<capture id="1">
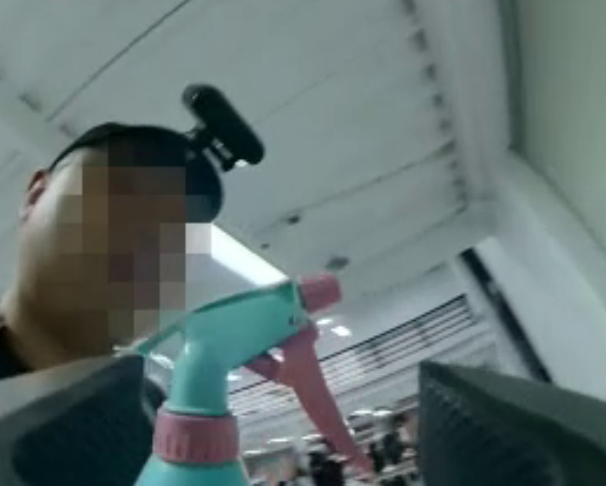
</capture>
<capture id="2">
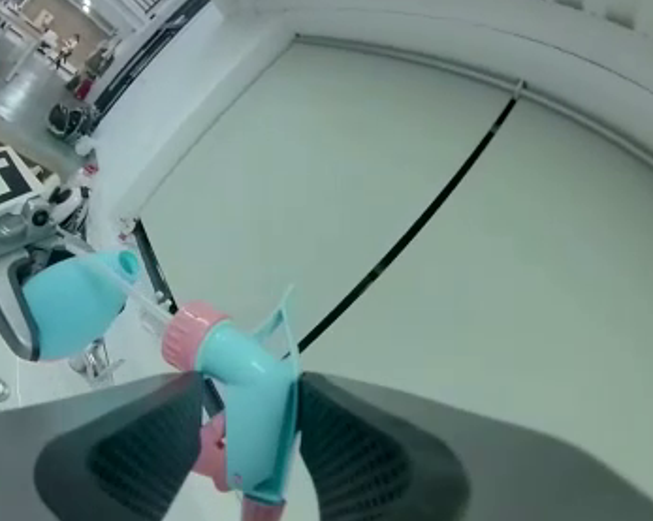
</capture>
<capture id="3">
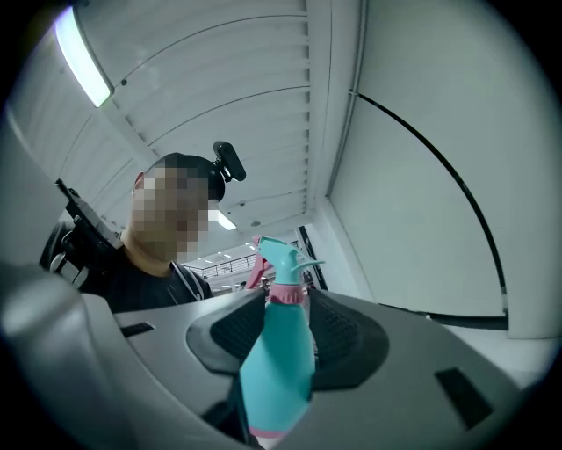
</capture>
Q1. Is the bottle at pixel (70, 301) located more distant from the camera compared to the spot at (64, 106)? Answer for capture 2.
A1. no

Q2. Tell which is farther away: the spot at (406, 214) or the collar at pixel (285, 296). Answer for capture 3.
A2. Looks like the spot at (406, 214).

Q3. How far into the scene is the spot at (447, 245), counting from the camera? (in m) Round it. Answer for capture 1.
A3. About 3.3 m from the camera.

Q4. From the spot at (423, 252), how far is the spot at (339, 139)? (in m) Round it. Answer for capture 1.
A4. I get 1.6 m.

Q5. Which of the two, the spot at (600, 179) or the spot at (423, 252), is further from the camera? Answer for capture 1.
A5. The spot at (423, 252) is deeper.

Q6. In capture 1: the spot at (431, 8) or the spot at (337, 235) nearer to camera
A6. Closer: the spot at (431, 8)

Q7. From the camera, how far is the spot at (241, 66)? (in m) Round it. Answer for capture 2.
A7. That's 1.9 m.

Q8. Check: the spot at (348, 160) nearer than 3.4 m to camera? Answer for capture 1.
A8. yes

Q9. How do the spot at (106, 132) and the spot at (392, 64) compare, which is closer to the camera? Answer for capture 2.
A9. Closer: the spot at (392, 64)

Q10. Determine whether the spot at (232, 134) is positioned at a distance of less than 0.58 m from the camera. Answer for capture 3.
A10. no

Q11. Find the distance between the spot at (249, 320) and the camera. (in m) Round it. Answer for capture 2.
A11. 1.3 m, roughly.

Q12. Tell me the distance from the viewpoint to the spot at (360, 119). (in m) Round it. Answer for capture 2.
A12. About 1.4 m from the camera.

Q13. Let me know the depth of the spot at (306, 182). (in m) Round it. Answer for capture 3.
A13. Somewhere near 2.5 m.

